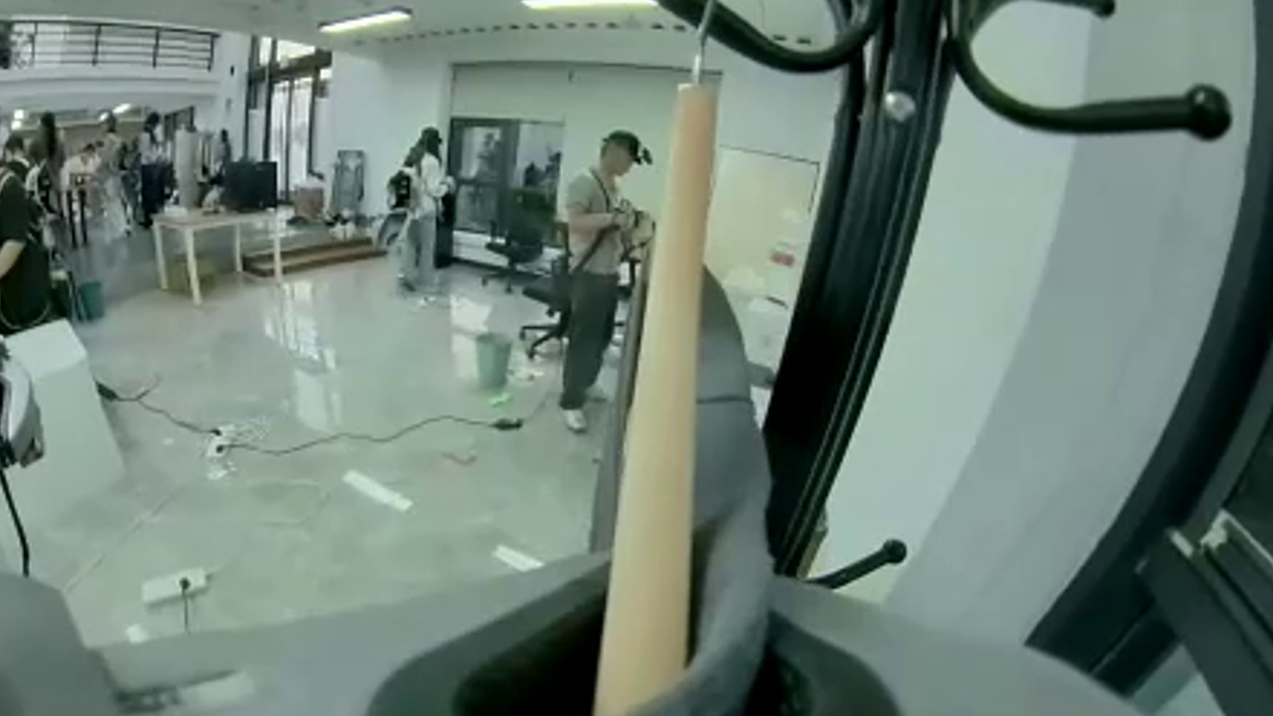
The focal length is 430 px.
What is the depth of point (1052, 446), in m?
0.33
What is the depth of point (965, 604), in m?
0.40
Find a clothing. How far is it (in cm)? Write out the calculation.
Location: (596, 290)
Edges: (586, 392), (595, 274)
Size in pixels = √((595 - 586)² + (392 - 274)²) = 118 px
True size ≈ 65.9 cm
Depth = focal length · true size / size in pixels = 430 · 65.9 / 118 = 240.1 cm
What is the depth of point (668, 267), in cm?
11.4
